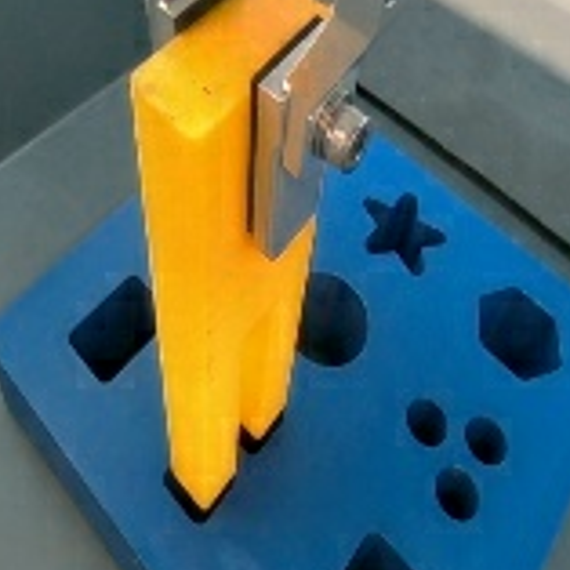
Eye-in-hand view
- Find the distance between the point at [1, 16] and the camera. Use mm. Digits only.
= 332
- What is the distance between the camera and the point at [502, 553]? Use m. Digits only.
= 0.238
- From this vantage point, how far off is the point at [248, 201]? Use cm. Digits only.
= 13.8
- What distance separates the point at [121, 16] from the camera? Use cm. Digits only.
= 40.4
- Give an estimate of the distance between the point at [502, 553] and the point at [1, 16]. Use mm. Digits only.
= 346
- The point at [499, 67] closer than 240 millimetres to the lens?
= no
